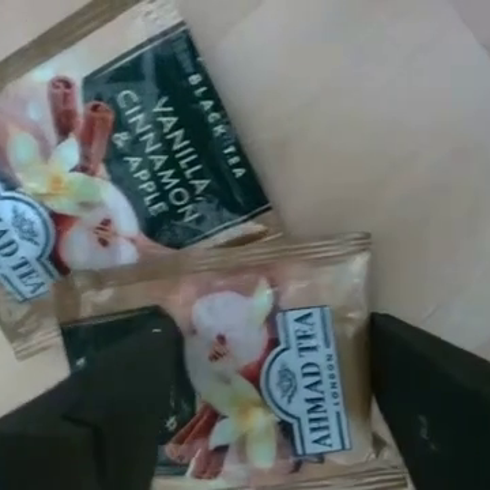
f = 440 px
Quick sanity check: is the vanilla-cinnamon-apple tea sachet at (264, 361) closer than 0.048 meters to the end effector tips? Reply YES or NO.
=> YES
